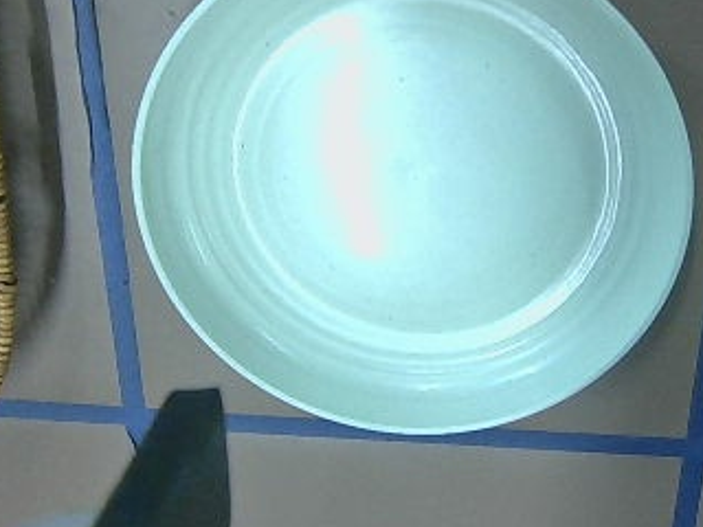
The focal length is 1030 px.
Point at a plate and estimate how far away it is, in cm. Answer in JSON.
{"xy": [414, 150], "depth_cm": 37.3}
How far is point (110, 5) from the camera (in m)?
0.365
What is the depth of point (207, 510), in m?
0.132
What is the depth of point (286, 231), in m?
0.388
